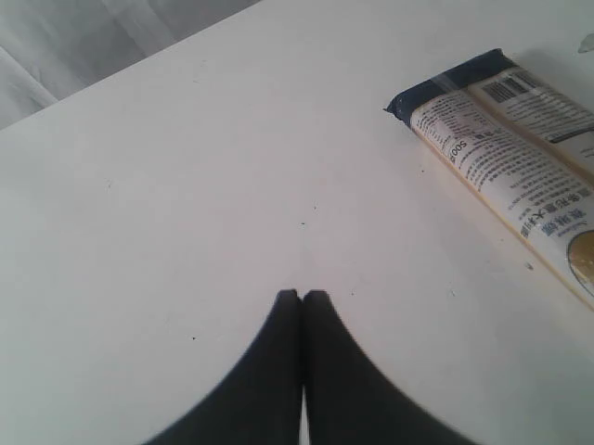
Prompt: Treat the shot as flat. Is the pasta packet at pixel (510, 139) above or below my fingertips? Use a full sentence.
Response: In the shot, the pasta packet at pixel (510, 139) is above the fingertips.

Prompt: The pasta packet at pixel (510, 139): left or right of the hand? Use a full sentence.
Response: Measured against the claw, the pasta packet at pixel (510, 139) lies right.

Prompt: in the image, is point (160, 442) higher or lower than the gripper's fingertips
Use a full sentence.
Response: Point (160, 442) is lower in the image.

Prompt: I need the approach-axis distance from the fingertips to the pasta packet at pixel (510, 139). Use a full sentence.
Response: Only counting the approach direction, the pasta packet at pixel (510, 139) is forward of the fingertip plane by 6.2 inches.

